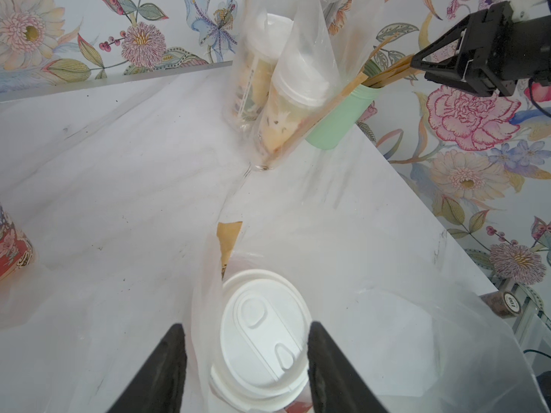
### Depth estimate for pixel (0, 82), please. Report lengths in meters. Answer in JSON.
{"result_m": 0.361}

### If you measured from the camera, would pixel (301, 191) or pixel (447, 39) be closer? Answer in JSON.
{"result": "pixel (447, 39)"}

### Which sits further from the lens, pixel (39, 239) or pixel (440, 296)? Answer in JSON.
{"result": "pixel (440, 296)"}

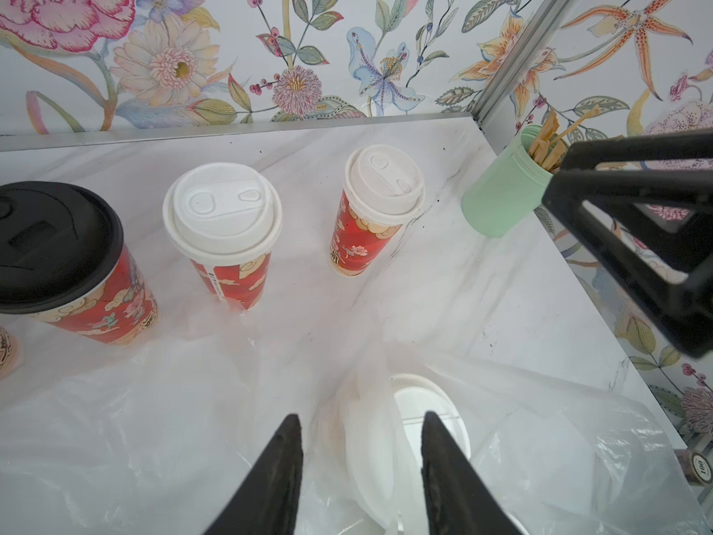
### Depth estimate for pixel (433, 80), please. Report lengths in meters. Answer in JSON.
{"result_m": 0.615}

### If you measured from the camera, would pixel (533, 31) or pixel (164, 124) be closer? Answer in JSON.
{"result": "pixel (164, 124)"}

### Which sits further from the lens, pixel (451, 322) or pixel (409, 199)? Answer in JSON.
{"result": "pixel (451, 322)"}

